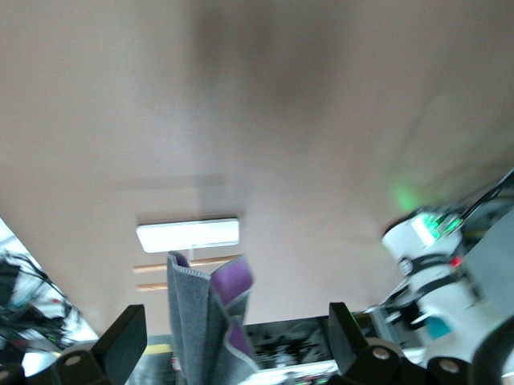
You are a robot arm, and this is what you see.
lateral gap from the gripper to the towel located at (197, 321) ... Left by 3.1 centimeters
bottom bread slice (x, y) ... Not in the image
